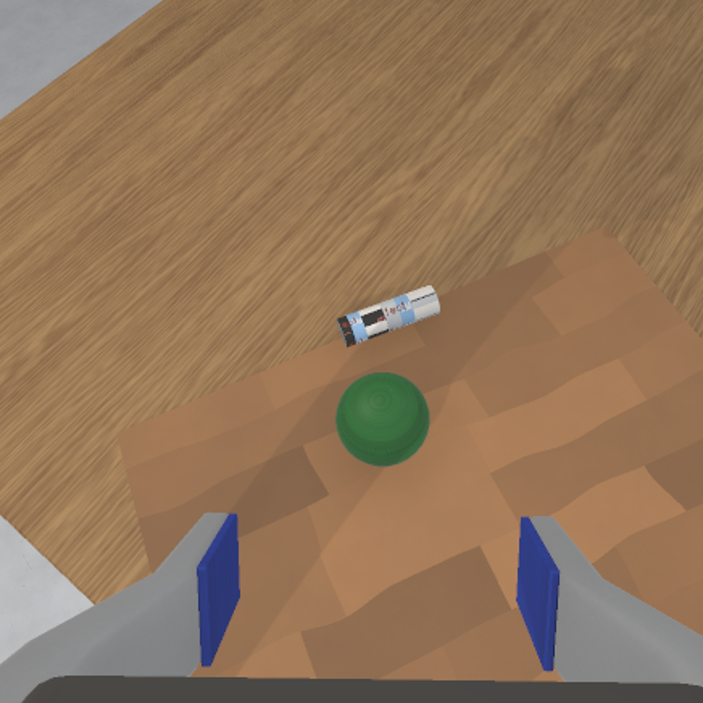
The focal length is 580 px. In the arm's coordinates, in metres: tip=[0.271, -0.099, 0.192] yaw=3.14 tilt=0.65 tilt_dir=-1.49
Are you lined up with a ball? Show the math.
Ball: at (382, 420)
Spot straight below the gripper: (402, 616)
Gap right in the image ≈ -0.008 m
Gap up in the image ≈ 0.096 m
Image right, in the arm's axes = (cos(yaw), sin(yaw)) = (cos(3.14), sin(3.14)) = (-1.000, 0.002)
Image up, in the arm's axes = (-sin(yaw), cos(yaw)) = (-0.002, -1.000)
Move = gap right * image right + gap up * image up = -0.008 * (-1.000, 0.002) + 0.096 * (-0.002, -1.000) = (0.008, -0.096) m
New position = tip + move = (0.271, -0.099) + (0.008, -0.096) = (0.279, -0.195) m
Length of the move = sqrt(0.008^2 + (-0.096)^2) = 0.096 m
Lined up (within 0.02 m)? 0.096 >= 0.02, so no
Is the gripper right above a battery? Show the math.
Battery: at (389, 315)
Spot straight below the gripper: (402, 616)
Gap right in the image ≈ -0.006 m
Gap up in the image ≈ 0.186 m
Image right, in the arm's axes = (cos(yaw), sin(yaw)) = (cos(3.14), sin(3.14)) = (-1.000, 0.002)
Image up, in the arm's axes = (-sin(yaw), cos(yaw)) = (-0.002, -1.000)
Move = gap right * image right + gap up * image up = -0.006 * (-1.000, 0.002) + 0.186 * (-0.002, -1.000) = (0.006, -0.186) m
New position = tip + move = (0.271, -0.099) + (0.006, -0.186) = (0.277, -0.285) m
Length of the move = sqrt(0.006^2 + (-0.186)^2) = 0.186 m
Lined up (within 0.02 m)? 0.186 >= 0.02, so no
